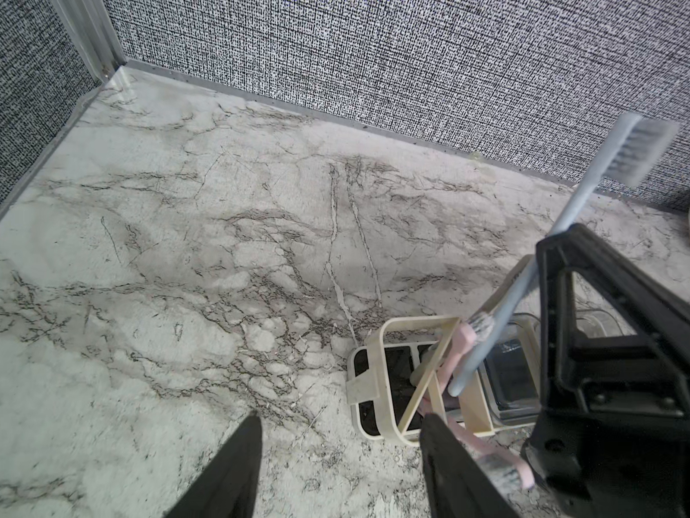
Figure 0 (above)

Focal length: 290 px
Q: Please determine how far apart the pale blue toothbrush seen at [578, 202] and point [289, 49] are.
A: 17.4 inches
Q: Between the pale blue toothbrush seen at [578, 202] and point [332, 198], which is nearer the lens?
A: The pale blue toothbrush seen at [578, 202]
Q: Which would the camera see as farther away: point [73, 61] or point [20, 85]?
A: Point [73, 61]
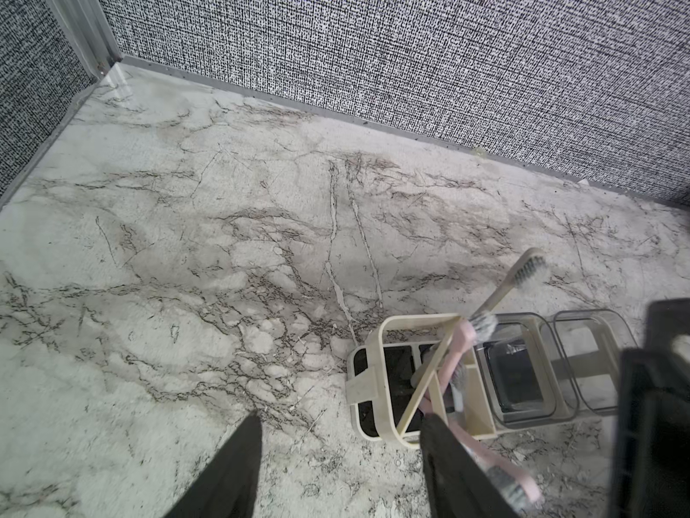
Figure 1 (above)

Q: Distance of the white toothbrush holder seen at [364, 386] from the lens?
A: 8.7 inches
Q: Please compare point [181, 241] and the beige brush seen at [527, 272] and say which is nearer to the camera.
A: The beige brush seen at [527, 272]
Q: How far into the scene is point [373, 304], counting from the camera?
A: 13.0 inches
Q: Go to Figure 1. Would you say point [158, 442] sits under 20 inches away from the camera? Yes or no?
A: Yes
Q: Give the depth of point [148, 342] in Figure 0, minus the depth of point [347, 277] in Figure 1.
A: -2.7 inches
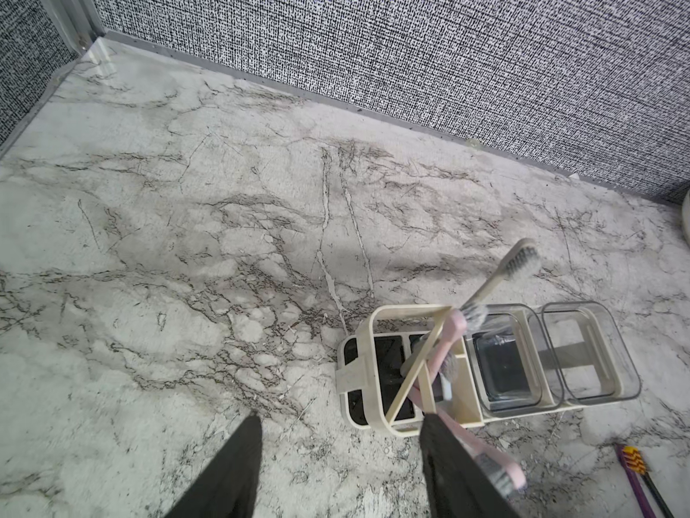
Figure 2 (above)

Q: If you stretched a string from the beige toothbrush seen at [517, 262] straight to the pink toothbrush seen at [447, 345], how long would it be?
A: 2.6 inches
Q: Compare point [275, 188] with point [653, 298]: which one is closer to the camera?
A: Point [275, 188]
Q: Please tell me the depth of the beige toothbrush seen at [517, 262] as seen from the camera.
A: 6.1 inches
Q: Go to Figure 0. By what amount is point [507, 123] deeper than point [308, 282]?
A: 6.0 inches
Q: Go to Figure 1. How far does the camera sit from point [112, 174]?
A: 13.1 inches
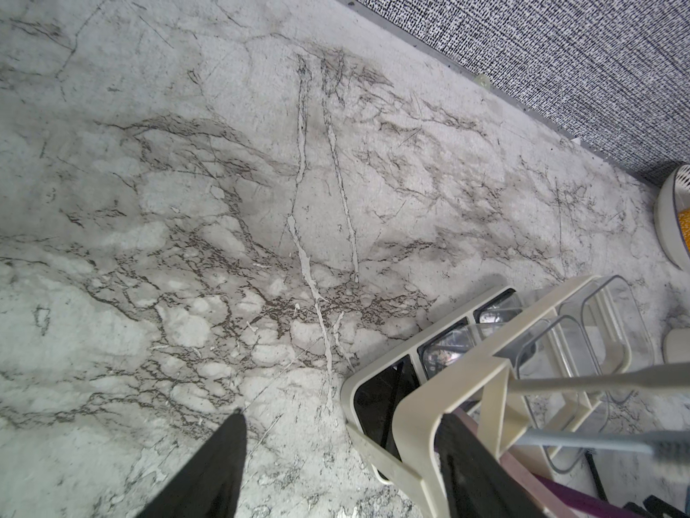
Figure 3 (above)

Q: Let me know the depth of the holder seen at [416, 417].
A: 6.0 inches
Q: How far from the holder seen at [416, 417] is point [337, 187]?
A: 7.4 inches
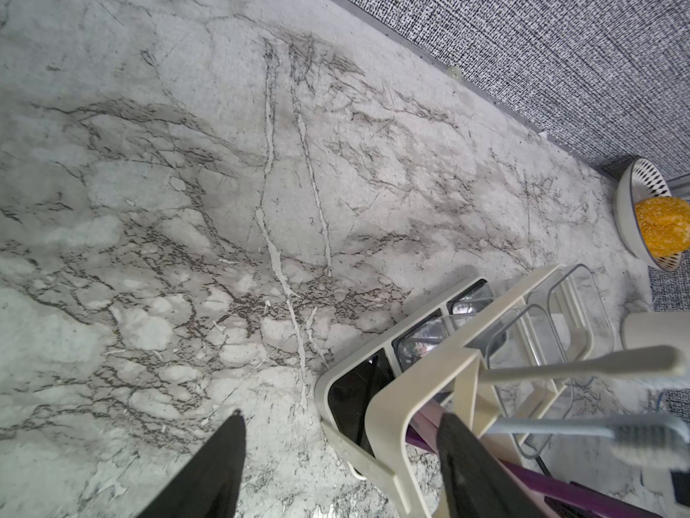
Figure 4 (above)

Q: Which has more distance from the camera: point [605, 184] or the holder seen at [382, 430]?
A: Point [605, 184]
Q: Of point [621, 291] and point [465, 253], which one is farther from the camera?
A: Point [621, 291]
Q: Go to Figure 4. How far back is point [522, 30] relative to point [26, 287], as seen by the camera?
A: 8.4 inches
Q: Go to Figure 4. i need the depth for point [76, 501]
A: 6.1 inches
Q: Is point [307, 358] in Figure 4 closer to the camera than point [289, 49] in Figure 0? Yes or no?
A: Yes
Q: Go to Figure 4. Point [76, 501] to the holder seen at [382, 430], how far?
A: 6.9 inches
